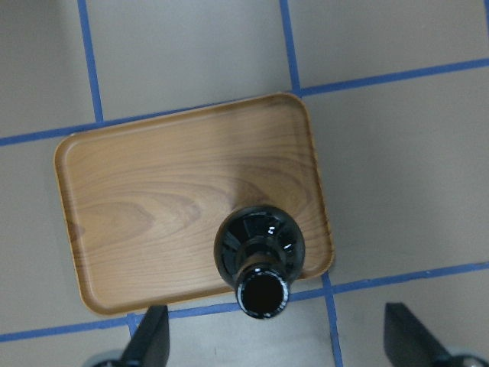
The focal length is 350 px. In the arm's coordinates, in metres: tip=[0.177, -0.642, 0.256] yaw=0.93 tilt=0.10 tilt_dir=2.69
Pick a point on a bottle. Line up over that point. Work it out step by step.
Bottle: pixel (258, 245)
Where the gripper would land: (268, 278)
Error right in the picture ≈ -0.006 m
Error up in the picture ≈ 0.011 m
Picture right, in the arm's axes = (cos(yaw), sin(yaw)) = (cos(0.93), sin(0.93)) = (0.598, 0.802)
Picture up, in the arm's axes = (-sin(yaw), cos(yaw)) = (-0.802, 0.598)
Move = error right × picture right + error up × picture up = -0.006 × (0.598, 0.802) + 0.011 × (-0.802, 0.598) = (-0.012, 0.002) m
New position = tip + move = (0.177, -0.642) + (-0.012, 0.002) = (0.165, -0.640) m
Length of the move = √((-0.012)² + 0.002²) = 0.012 m
Lined up before the move (within 0.02 m)? 0.012 < 0.02, so yes
